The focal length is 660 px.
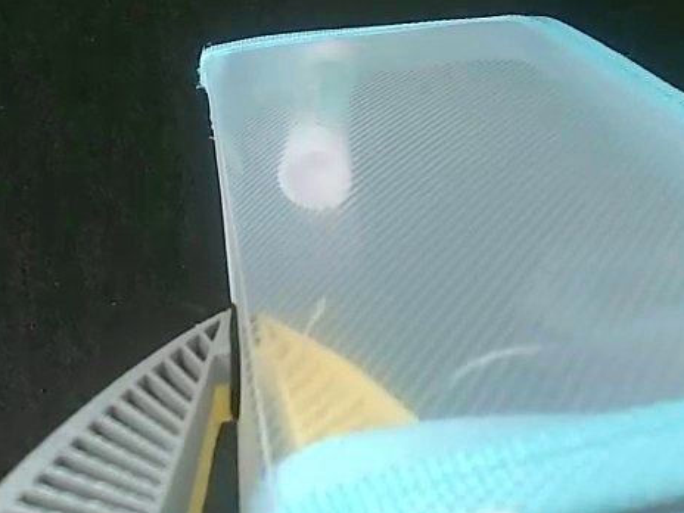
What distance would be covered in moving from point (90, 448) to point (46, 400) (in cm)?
21.5

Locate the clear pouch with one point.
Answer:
[503,232]

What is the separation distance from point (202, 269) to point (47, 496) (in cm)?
20.0

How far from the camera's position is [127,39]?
296mm

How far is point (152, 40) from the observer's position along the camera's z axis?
29.7 centimetres

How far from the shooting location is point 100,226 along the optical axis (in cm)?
27.9

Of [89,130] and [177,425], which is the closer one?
[177,425]

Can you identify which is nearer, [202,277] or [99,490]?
[99,490]

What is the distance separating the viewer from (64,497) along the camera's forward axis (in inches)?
3.20

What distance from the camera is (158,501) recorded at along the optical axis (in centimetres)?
8.3

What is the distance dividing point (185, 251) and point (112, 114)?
0.070 meters

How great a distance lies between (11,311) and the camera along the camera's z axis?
10.98 inches

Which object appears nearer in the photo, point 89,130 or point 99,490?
point 99,490

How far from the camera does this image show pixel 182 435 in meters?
0.093

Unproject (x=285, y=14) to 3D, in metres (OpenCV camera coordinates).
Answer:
(-0.026, -0.109, 0.299)

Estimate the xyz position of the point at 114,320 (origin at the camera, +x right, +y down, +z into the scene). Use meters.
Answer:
(-0.096, 0.027, 0.279)

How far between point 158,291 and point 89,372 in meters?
0.045

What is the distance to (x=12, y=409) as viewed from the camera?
0.922 feet
